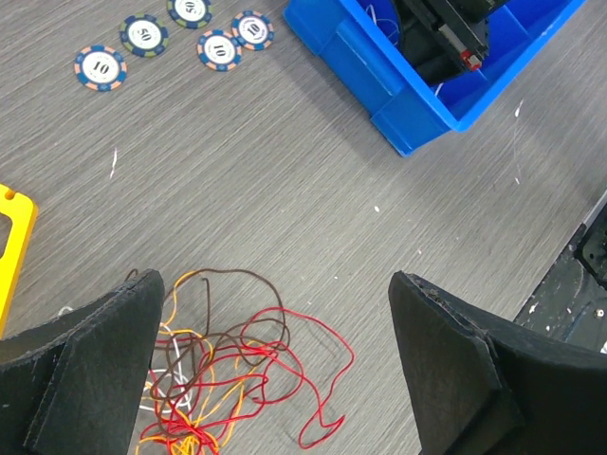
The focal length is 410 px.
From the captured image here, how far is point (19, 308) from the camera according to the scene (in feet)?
0.957

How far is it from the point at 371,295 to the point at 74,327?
0.323m

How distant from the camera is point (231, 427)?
32.8 cm

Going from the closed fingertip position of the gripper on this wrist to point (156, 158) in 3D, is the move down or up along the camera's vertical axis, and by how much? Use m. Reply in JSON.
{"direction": "up", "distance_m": 0.077}

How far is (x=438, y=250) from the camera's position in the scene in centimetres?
42.1

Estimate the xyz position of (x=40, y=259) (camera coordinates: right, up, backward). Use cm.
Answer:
(-19.9, -2.4, -30.1)

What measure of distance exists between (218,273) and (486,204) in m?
0.298

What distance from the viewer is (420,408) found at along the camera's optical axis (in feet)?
0.393

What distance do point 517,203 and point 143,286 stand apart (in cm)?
45.0

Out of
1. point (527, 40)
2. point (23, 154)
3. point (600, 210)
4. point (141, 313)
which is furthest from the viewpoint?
point (600, 210)

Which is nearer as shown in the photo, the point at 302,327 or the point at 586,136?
the point at 302,327

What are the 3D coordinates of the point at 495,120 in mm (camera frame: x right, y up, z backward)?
(220, 122, -474)

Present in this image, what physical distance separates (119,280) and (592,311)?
1.651 feet

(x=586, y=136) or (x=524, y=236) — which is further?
(x=586, y=136)

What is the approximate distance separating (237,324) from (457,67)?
0.952 ft

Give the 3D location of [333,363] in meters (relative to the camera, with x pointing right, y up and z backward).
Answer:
(0.026, -0.121, -0.366)

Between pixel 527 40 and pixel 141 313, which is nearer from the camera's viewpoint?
pixel 141 313

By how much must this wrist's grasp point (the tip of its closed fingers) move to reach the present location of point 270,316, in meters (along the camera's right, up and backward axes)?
(-0.020, -0.058, -0.204)

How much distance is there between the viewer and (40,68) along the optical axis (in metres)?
0.321

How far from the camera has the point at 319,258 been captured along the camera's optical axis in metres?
0.376

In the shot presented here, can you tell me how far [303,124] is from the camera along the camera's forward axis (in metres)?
0.392

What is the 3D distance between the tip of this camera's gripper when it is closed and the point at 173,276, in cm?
20.8

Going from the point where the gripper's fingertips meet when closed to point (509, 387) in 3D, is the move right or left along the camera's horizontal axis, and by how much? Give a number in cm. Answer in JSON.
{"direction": "right", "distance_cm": 4.5}

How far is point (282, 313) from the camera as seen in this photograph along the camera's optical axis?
35.4cm

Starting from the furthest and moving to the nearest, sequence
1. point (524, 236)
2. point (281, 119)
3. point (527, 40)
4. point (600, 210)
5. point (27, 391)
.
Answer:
point (600, 210) → point (524, 236) → point (527, 40) → point (281, 119) → point (27, 391)

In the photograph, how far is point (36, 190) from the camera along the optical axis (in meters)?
0.307

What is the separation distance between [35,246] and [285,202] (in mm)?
204
